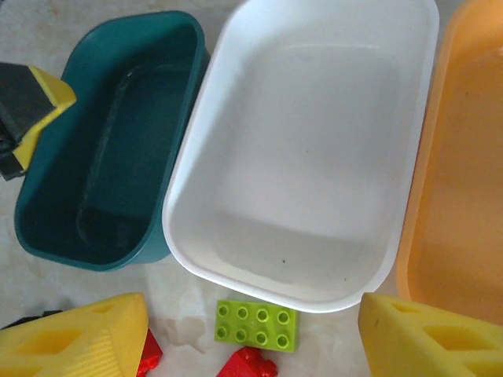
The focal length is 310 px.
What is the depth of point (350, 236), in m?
0.24
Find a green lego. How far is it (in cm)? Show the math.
Pixel: (257, 324)
Edges: (216, 320), (297, 330)
Span in pixels = sqrt((297 - 216)^2 + (330 - 320)^2) = 82 px
True span: about 6.4 cm
Depth = focal length * true span / span in pixels = 310 * 6.4 / 82 = 24.2 cm
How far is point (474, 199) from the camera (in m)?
0.22
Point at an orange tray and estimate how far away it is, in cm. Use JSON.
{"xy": [464, 157], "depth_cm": 22.9}
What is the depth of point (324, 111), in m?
0.28
